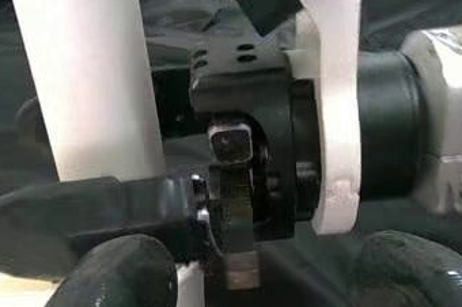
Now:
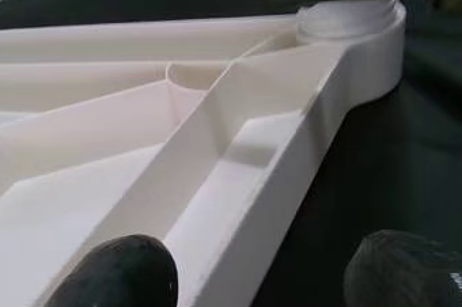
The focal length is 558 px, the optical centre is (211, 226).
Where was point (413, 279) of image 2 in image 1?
on the gripper
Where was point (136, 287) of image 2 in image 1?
on the gripper
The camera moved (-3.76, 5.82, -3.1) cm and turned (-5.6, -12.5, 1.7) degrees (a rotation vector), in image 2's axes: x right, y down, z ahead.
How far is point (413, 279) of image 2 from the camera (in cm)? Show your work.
Same point in image 1: it moves with the camera, so can't triangulate
Estimated depth ≈ 7.3 cm
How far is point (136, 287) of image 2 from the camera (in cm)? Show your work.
Same point in image 1: it moves with the camera, so can't triangulate
Estimated depth ≈ 8.0 cm
